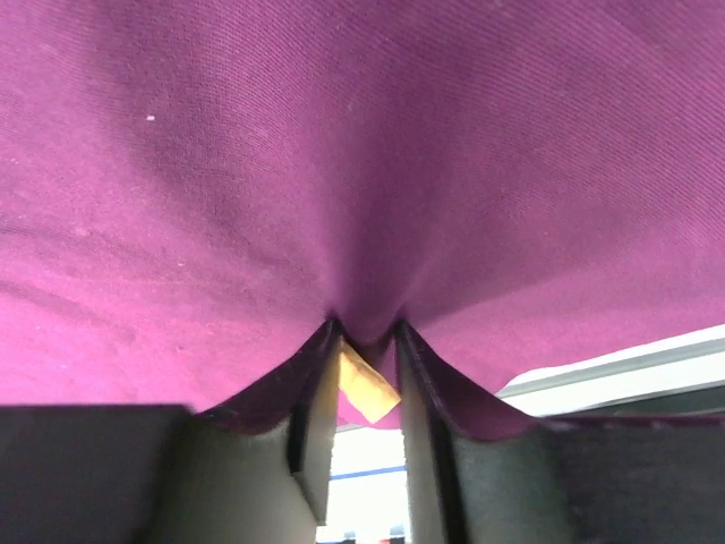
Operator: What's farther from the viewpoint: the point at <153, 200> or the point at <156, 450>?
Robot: point at <153, 200>
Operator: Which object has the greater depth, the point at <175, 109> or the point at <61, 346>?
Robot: point at <61, 346>
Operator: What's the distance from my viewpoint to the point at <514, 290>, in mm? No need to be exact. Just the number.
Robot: 121
